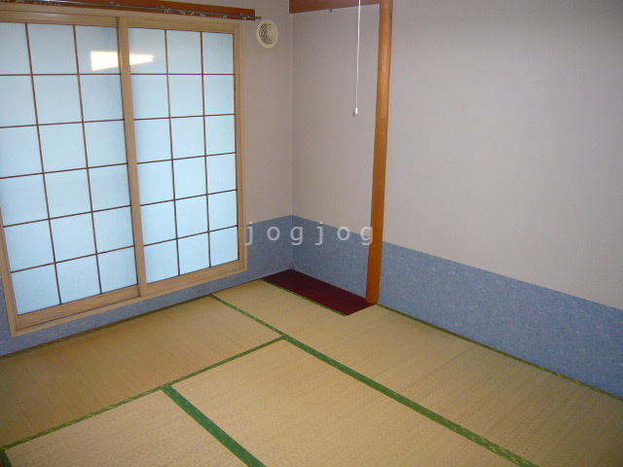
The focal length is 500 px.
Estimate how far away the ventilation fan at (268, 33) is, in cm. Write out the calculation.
Edges: (267, 19), (267, 48)
True span ≈ 20.7 cm
Span in pixels = 48 - 19 = 29 px
Depth = focal length × true span / span in pixels = 500 × 20.7 / 29 = 356.9 cm
